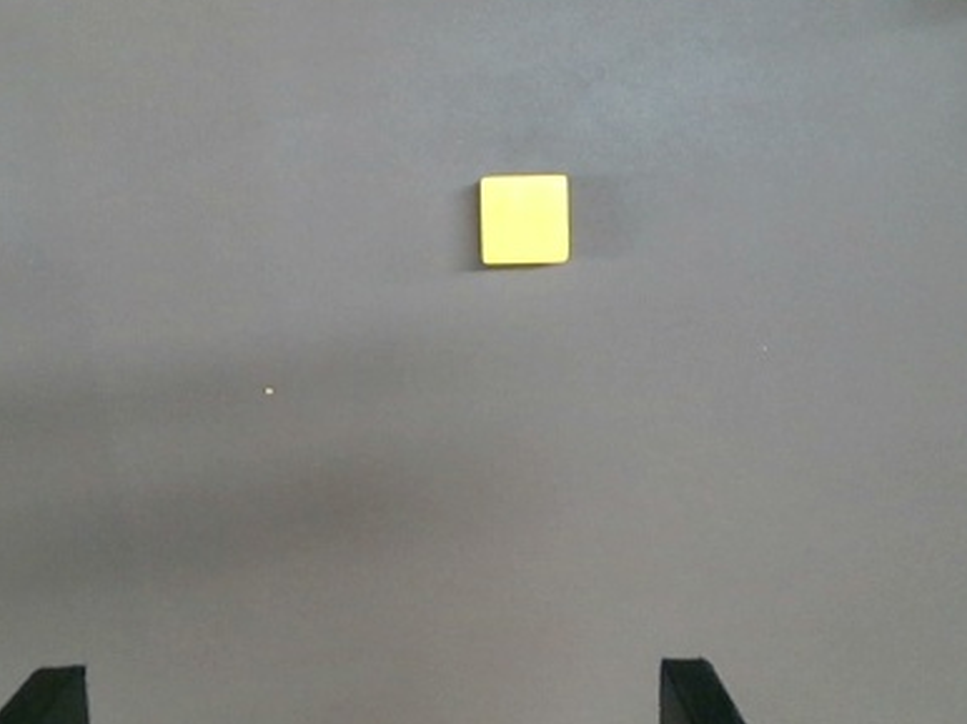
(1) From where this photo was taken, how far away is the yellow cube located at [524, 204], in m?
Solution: 0.556
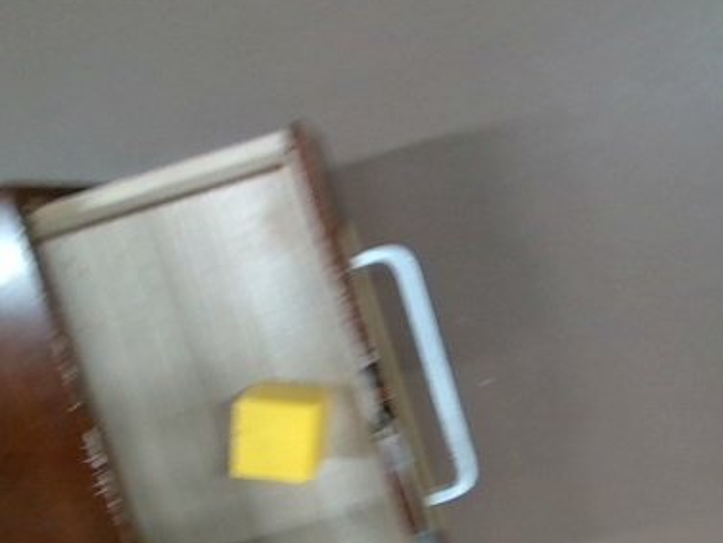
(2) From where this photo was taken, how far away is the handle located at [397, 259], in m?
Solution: 0.452
